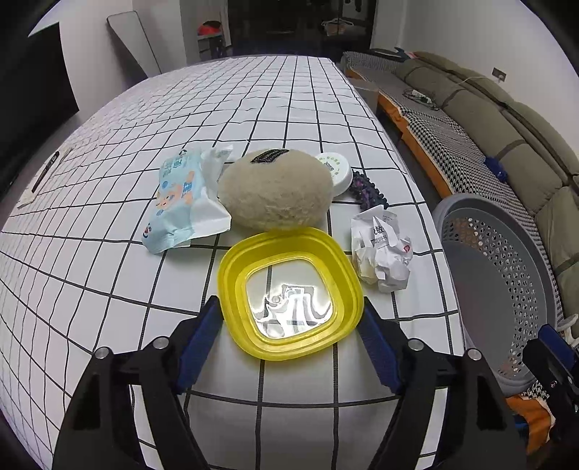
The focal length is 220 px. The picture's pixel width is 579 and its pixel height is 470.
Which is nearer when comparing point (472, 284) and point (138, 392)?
point (138, 392)

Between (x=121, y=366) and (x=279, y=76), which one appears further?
(x=279, y=76)

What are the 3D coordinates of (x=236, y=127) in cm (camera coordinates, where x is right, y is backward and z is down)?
(-6.7, -24.4, -14.2)

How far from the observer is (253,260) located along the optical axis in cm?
13.6

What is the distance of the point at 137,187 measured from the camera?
0.184m

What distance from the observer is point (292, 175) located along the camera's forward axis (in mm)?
123

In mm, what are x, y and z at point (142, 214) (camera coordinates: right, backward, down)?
(-130, -163, -25)

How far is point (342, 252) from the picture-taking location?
0.415 feet

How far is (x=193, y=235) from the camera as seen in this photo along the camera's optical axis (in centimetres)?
12.2

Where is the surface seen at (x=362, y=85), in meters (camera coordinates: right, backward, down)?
(0.501, -1.195, -1.087)

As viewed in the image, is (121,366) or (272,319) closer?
(121,366)

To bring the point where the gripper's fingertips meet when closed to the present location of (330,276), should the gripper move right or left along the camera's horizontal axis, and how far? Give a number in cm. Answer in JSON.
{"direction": "right", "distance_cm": 2.5}

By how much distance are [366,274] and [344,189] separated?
0.072 m

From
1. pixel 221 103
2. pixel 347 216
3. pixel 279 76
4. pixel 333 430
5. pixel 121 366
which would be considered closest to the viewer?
pixel 121 366

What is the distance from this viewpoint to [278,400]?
9.3cm

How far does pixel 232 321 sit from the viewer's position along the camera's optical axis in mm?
104

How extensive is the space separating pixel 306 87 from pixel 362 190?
0.320 metres

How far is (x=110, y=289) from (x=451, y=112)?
1996 millimetres

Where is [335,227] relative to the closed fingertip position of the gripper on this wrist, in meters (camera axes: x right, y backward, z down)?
(0.032, -0.025, -0.045)

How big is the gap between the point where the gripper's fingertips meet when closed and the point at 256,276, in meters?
0.025

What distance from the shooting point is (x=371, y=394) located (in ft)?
0.302

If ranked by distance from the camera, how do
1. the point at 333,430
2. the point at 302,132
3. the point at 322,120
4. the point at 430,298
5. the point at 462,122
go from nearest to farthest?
the point at 333,430 → the point at 430,298 → the point at 302,132 → the point at 322,120 → the point at 462,122

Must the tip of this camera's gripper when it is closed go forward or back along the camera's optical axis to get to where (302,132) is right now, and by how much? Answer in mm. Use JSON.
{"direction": "forward", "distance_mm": 104}

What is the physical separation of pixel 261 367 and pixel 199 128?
28.2cm

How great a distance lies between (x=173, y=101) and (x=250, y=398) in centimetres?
49.4

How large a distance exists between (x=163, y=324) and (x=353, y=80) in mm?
1738

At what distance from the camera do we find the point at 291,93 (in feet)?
1.055
